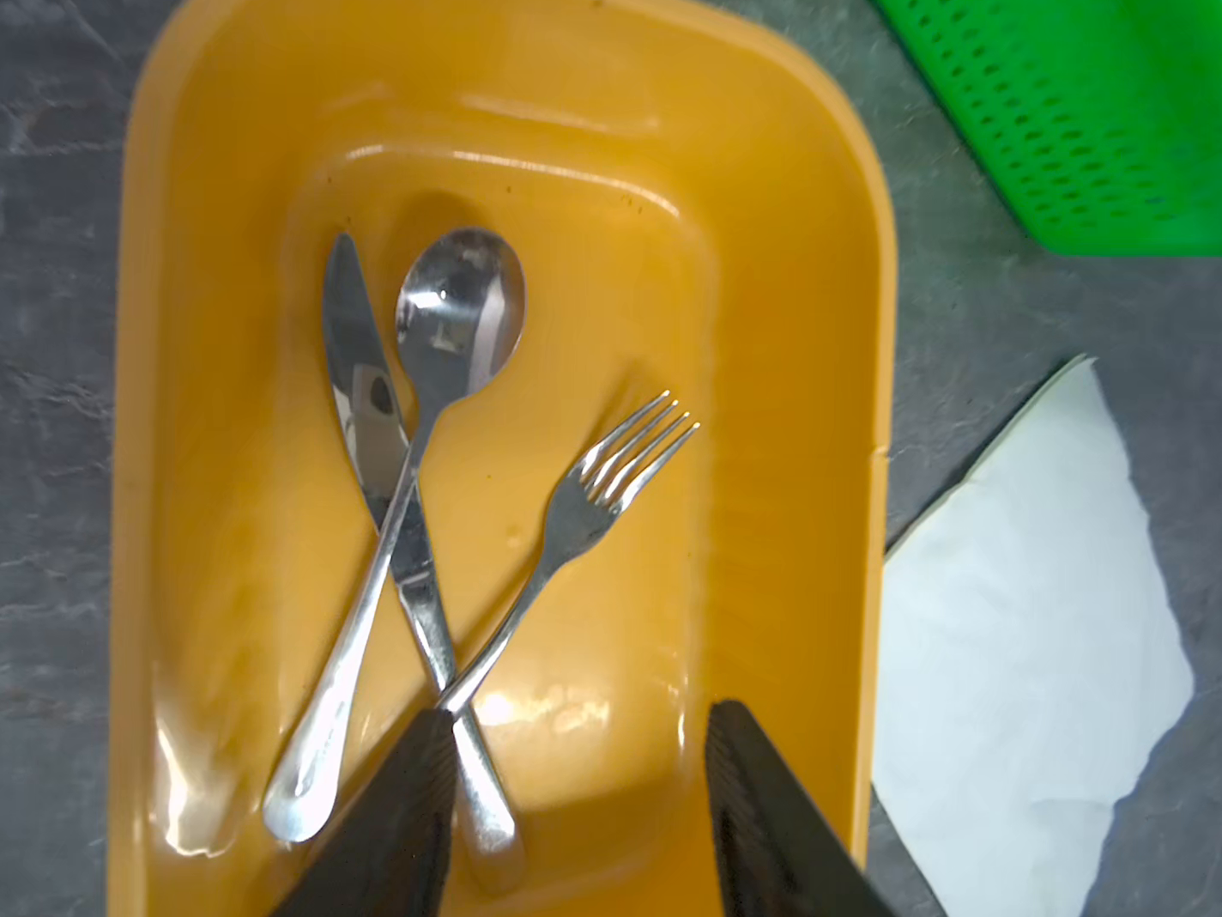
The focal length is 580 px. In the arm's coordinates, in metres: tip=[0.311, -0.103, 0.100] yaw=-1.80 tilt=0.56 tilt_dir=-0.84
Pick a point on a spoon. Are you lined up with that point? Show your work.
Spoon: pixel (461, 310)
Spot straight below the gripper: (466, 586)
Error right in the image ≈ -0.004 m
Error up in the image ≈ 0.076 m
Image right, in the arm's axes = (cos(yaw), sin(yaw)) = (cos(-1.80), sin(-1.80)) = (-0.227, -0.974)
Image up, in the arm's axes = (-sin(yaw), cos(yaw)) = (0.974, -0.227)
Move = error right * image right + error up * image up = -0.004 * (-0.227, -0.974) + 0.076 * (0.974, -0.227) = (0.075, -0.013) m
Goal = tip + move = (0.311, -0.103) + (0.075, -0.013) = (0.386, -0.116) m
Distance to move = sqrt(0.075^2 + (-0.013)^2) = 0.076 m
Lined up (within 0.02 m)? 0.076 >= 0.02, so no
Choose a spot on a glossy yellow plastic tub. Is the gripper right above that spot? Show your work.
Glossy yellow plastic tub: pixel (398, 81)
Spot straight below the gripper: (466, 586)
Error right in the image ≈ -0.021 m
Error up in the image ≈ 0.126 m
Image right, in the arm's axes = (cos(yaw), sin(yaw)) = (cos(-1.80), sin(-1.80)) = (-0.227, -0.974)
Image up, in the arm's axes = (-sin(yaw), cos(yaw)) = (0.974, -0.227)
Move = error right * image right + error up * image up = -0.021 * (-0.227, -0.974) + 0.126 * (0.974, -0.227) = (0.127, -0.008) m
Goal = tip + move = (0.311, -0.103) + (0.127, -0.008) = (0.438, -0.111) m
Distance to move = sqrt(0.127^2 + (-0.008)^2) = 0.127 m
Lined up (within 0.02 m)? 0.127 >= 0.02, so no
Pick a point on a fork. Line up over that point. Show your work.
Fork: pixel (603, 482)
Spot straight below the gripper: (466, 586)
Error right in the image ≈ 0.045 m
Error up in the image ≈ 0.028 m
Image right, in the arm's axes = (cos(yaw), sin(yaw)) = (cos(-1.80), sin(-1.80)) = (-0.227, -0.974)
Image up, in the arm's axes = (-sin(yaw), cos(yaw)) = (0.974, -0.227)
Move = error right * image right + error up * image up = 0.045 * (-0.227, -0.974) + 0.028 * (0.974, -0.227) = (0.017, -0.050) m
Goal = tip + move = (0.311, -0.103) + (0.017, -0.050) = (0.328, -0.153) m
Distance to move = sqrt(0.017^2 + (-0.050)^2) = 0.053 m
Already lined up (within 0.02 m)? 0.053 >= 0.02, so no
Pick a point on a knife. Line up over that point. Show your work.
Knife: pixel (364, 389)
Spot straight below the gripper: (466, 586)
Error right in the image ≈ -0.029 m
Error up in the image ≈ 0.056 m
Image right, in the arm's axes = (cos(yaw), sin(yaw)) = (cos(-1.80), sin(-1.80)) = (-0.227, -0.974)
Image up, in the arm's axes = (-sin(yaw), cos(yaw)) = (0.974, -0.227)
Move = error right * image right + error up * image up = -0.029 * (-0.227, -0.974) + 0.056 * (0.974, -0.227) = (0.061, 0.016) m
Goal = tip + move = (0.311, -0.103) + (0.061, 0.016) = (0.372, -0.087) m
Distance to move = sqrt(0.061^2 + 0.016^2) = 0.063 m
Already lined up (within 0.02 m)? 0.063 >= 0.02, so no
